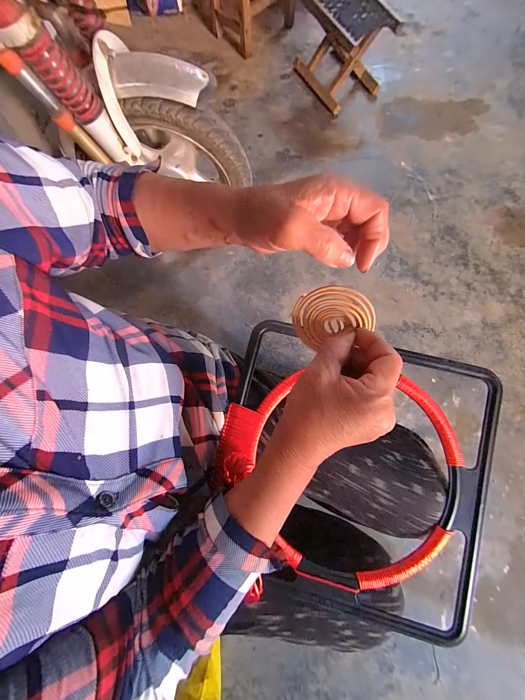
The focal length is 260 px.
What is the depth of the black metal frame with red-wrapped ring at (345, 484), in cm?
32.7
